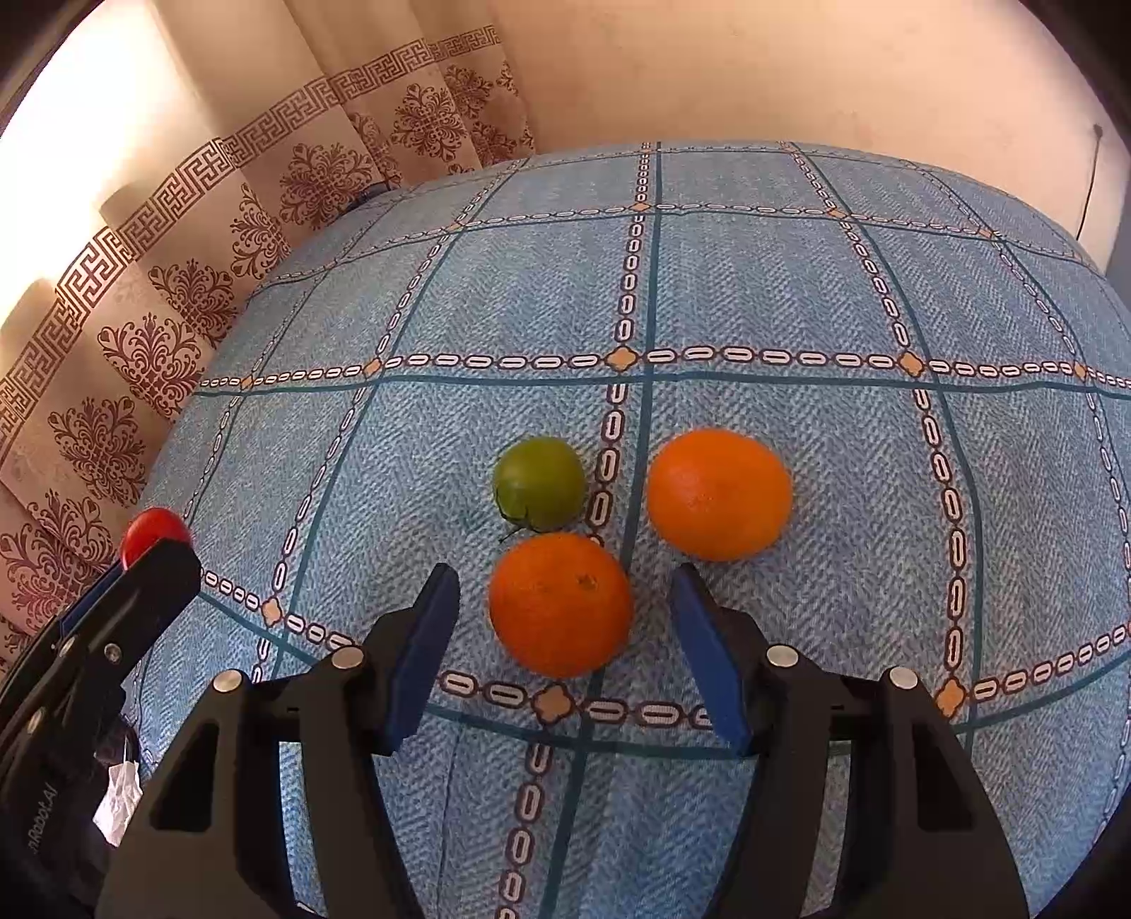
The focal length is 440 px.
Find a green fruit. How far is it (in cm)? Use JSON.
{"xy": [540, 483], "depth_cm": 12.7}
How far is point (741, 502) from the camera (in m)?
0.105
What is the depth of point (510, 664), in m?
0.122
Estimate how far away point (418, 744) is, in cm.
11.3
